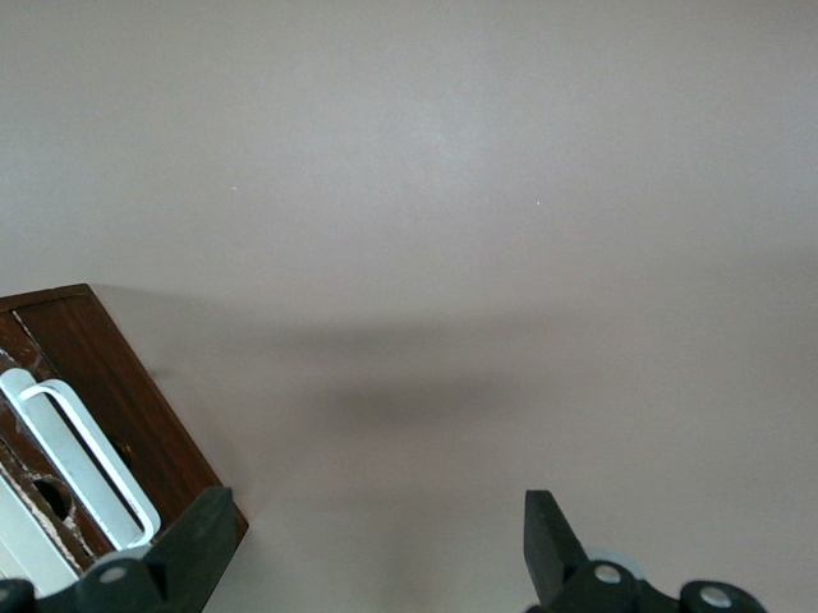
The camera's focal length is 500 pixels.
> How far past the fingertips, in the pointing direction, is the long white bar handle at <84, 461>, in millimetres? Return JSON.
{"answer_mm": 256}
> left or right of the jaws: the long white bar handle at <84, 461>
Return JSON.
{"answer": "left"}
